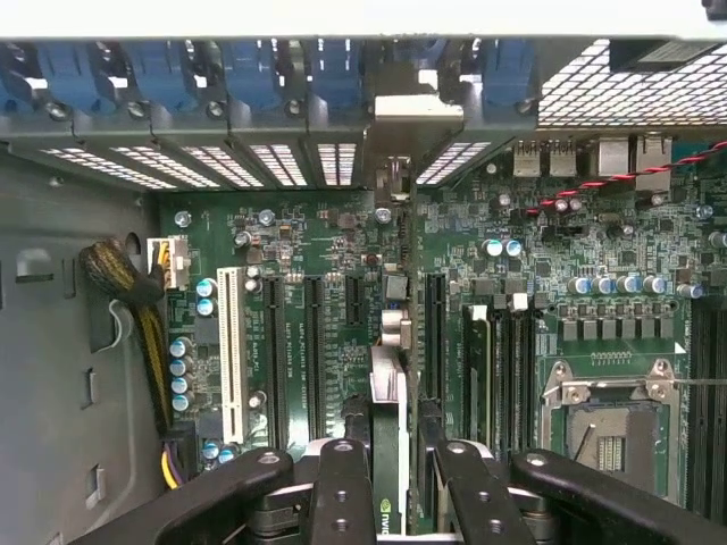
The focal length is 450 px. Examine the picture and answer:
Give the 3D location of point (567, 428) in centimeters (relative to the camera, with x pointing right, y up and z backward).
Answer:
(10.8, -8.0, -23.4)

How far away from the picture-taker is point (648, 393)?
233mm

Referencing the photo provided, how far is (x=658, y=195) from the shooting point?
0.222m

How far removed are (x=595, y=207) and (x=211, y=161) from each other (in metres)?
0.190

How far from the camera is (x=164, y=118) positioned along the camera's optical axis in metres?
0.115

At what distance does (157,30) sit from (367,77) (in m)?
0.054

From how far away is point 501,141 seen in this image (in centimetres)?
13.3

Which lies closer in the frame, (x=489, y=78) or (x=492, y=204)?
(x=489, y=78)

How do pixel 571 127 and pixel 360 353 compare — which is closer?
pixel 571 127

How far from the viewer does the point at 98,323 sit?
0.174 m

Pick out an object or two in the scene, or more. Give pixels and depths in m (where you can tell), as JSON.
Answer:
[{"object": "gpu", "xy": [389, 392]}, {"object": "motherboard", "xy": [331, 240], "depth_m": 0.226}, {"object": "CPU socket", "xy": [602, 419], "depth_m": 0.235}]

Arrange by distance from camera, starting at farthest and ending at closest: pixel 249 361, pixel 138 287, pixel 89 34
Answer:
1. pixel 249 361
2. pixel 138 287
3. pixel 89 34

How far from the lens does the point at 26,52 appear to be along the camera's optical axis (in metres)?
0.103

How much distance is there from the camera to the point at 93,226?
173mm

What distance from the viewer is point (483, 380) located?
8.60 inches

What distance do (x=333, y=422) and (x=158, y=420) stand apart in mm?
88

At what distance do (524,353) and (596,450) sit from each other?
0.068 metres

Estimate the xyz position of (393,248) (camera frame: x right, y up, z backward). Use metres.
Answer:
(0.016, 0.015, -0.228)
